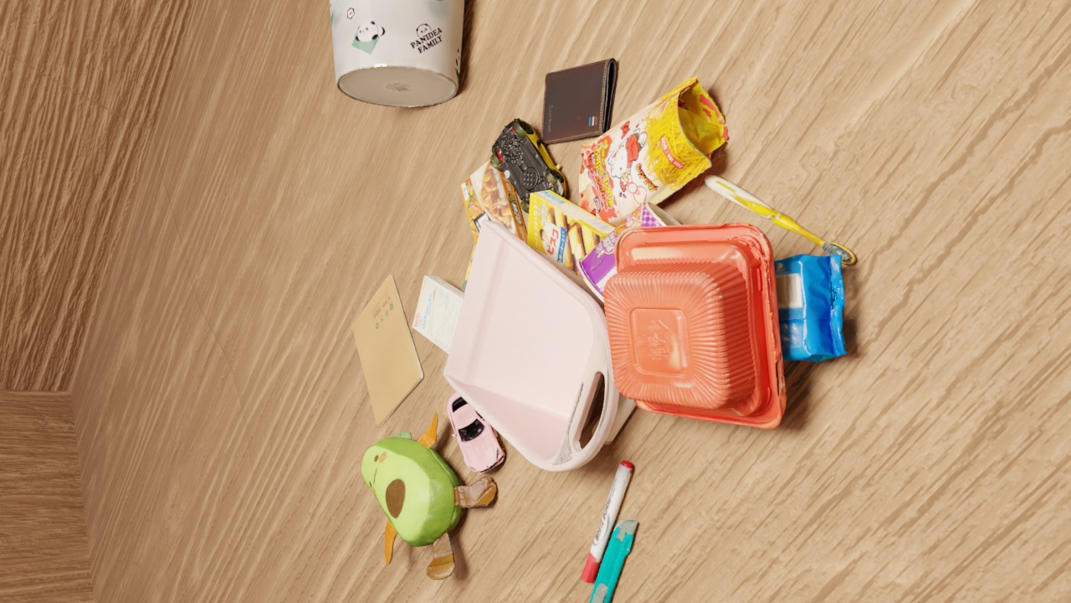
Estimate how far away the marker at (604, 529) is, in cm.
85.2
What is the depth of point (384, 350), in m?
1.259
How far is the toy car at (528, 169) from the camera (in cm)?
100.5
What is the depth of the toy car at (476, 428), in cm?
102.3
